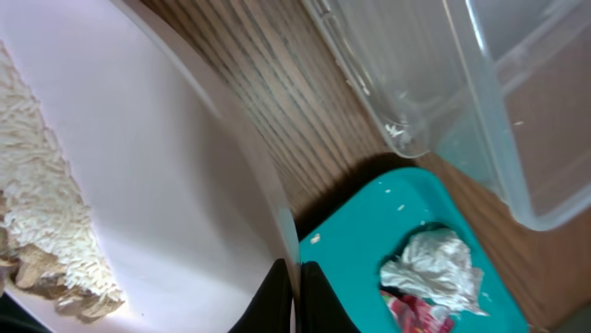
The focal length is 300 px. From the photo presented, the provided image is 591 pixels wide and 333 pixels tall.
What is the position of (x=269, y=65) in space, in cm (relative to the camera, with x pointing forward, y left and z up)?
(16.9, 1.5, 5.8)

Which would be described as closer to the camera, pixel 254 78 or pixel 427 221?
pixel 254 78

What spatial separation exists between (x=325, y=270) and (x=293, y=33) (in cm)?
18.1

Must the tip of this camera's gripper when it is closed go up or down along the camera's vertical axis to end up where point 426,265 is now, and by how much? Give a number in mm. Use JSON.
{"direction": "down", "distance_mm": 47}

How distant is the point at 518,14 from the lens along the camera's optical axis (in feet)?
0.641

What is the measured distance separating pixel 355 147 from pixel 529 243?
0.274 m

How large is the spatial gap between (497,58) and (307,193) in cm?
16.2

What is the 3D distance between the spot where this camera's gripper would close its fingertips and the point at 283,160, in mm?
109

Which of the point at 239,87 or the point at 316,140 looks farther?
the point at 316,140

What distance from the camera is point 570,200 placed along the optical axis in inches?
5.17

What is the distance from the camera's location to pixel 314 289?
7.1cm

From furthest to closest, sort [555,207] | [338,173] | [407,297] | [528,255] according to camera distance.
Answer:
[528,255] > [407,297] > [338,173] > [555,207]

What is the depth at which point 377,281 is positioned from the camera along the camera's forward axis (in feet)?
0.904

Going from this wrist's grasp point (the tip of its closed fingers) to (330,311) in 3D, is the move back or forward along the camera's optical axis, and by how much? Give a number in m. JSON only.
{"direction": "back", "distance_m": 0.033}

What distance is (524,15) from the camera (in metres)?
0.197

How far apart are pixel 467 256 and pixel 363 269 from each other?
0.290 feet

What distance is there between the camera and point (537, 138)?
0.865 feet

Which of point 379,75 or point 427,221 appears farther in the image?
point 427,221

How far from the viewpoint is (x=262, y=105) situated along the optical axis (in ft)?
0.581

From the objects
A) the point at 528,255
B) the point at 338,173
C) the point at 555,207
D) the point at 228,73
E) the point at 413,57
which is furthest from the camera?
the point at 528,255

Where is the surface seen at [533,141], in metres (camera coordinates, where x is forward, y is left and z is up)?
(0.263, -0.210, 0.024)

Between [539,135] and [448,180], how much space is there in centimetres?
9.6

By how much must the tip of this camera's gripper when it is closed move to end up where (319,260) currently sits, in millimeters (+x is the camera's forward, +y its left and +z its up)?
(146, -19, -41)

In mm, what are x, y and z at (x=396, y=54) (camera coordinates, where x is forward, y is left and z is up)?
(179, -60, 68)

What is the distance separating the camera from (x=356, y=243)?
244 mm

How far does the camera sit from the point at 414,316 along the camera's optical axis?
27.5cm

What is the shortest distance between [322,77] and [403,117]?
0.204 feet
